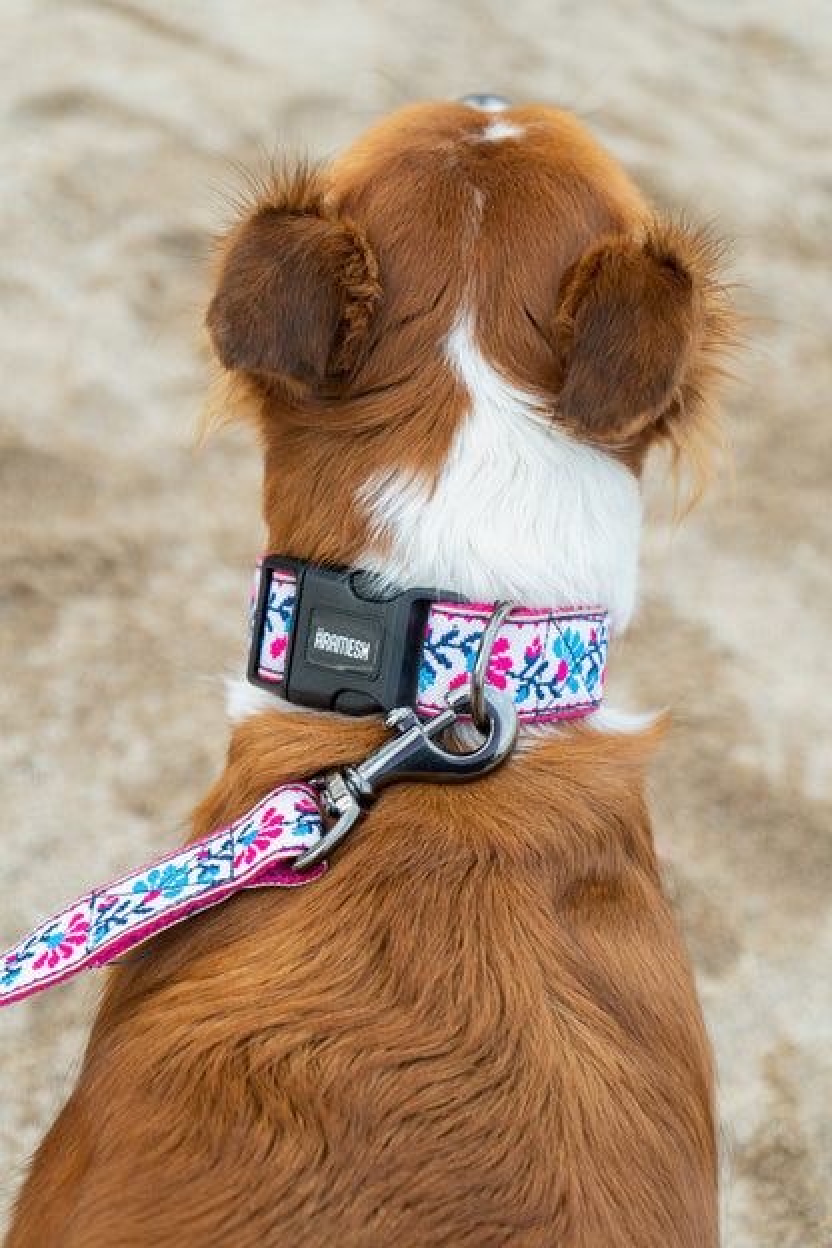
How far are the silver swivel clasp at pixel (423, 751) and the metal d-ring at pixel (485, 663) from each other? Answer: My estimate is 0.028m.
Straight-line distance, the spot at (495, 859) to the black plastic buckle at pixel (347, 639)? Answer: Estimated: 0.070m.
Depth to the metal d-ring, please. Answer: I'd estimate 0.471m.
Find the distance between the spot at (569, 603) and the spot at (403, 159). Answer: Somewhere around 0.134m.
